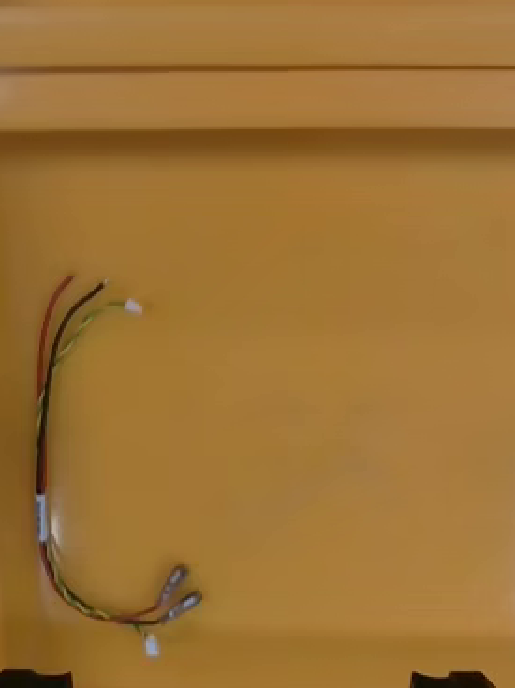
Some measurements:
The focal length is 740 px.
**Question:** how much further back is the spot at (334, 233) compared to the spot at (111, 38)
**Answer:** Around 8.1 cm

**Question:** Report the depth value at the spot at (437, 179).
**Answer:** Around 26.9 cm

**Question:** Given 70 cm, is the spot at (156, 405) nearer the camera than that?
**Answer:** Yes

**Question:** the depth at the spot at (405, 540)?
**Answer:** Around 32.3 cm

**Question:** Tell me the distance between the spot at (343, 17) and the spot at (156, 405).
**Answer:** Around 17.0 cm

**Question:** depth from camera for the spot at (115, 137)
**Answer:** Around 26.7 cm

**Question:** Find the distance between the spot at (343, 17) and the camera.
**Answer:** Around 19.3 cm

